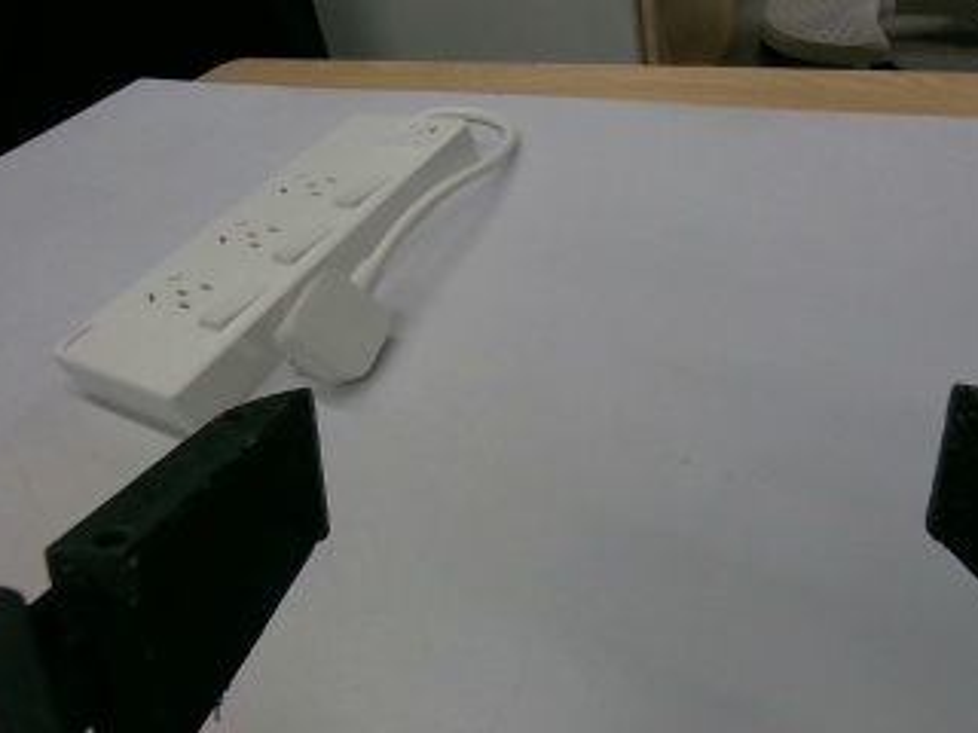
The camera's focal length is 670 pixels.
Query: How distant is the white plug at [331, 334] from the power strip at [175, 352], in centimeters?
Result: 6.6cm
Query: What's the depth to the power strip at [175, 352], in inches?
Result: 10.3in
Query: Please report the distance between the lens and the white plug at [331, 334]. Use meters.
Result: 0.253m
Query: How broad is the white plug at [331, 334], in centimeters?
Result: 3.5cm
